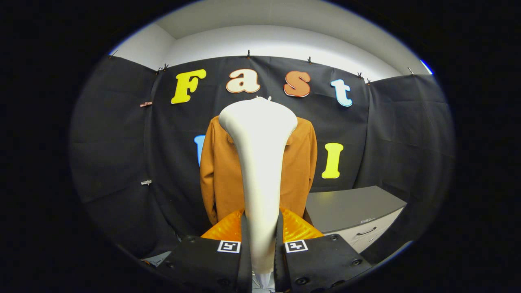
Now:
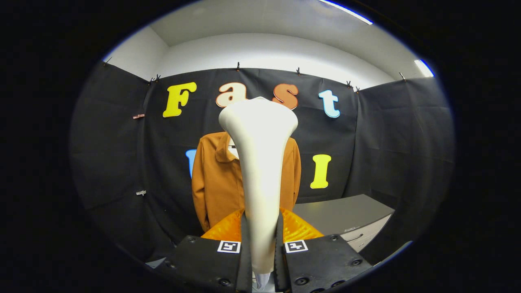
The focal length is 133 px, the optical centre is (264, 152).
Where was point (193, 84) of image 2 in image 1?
[203, 70]
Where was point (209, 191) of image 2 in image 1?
[219, 177]
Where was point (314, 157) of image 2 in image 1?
[326, 145]
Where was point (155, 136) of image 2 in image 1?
[162, 123]
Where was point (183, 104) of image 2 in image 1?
[192, 90]
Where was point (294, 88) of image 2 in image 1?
[306, 76]
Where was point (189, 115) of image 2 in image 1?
[199, 101]
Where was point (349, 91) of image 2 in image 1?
[360, 82]
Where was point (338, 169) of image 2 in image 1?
[350, 159]
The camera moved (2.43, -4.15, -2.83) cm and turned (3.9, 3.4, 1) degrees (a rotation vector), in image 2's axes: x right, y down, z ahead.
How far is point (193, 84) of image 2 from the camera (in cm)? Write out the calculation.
Same point in image 1: (203, 70)
Lens distortion: too large to triangulate
Depth by eye ≈ 79.3 cm
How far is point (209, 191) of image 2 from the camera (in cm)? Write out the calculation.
Same point in image 1: (219, 177)
Lens distortion: too large to triangulate
Depth by eye ≈ 46.0 cm
